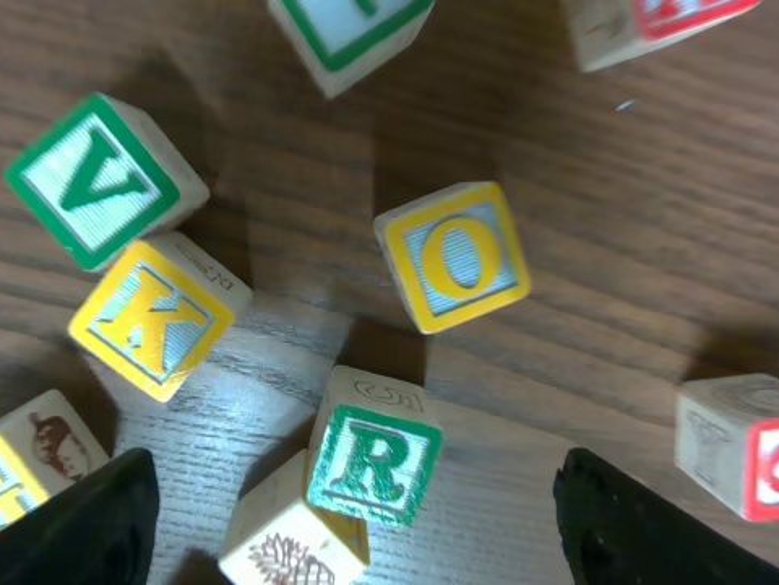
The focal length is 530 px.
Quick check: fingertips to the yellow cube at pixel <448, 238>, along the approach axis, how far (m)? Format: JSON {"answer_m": 0.048}
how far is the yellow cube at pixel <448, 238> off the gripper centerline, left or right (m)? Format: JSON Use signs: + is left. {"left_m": -0.024}
